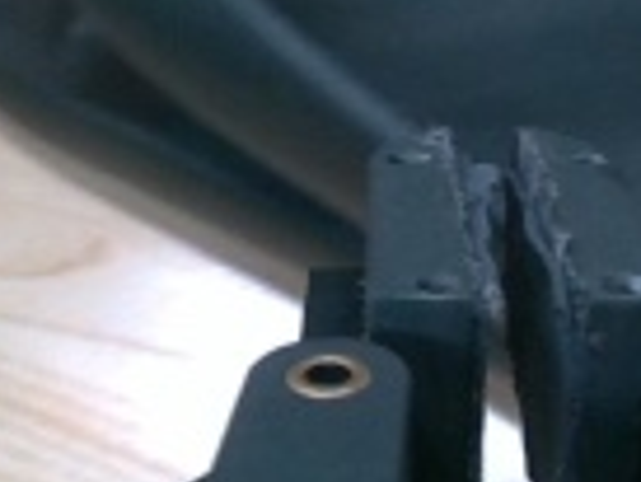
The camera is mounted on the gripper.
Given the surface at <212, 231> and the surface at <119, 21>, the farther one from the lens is the surface at <212, 231>.
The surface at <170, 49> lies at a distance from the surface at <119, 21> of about 12 mm.
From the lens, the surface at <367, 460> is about 64 mm away.
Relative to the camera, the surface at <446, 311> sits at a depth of 77 mm.
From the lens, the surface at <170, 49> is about 149 mm away.
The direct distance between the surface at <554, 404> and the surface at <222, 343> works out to 115 mm.
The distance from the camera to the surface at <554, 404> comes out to 79 mm.
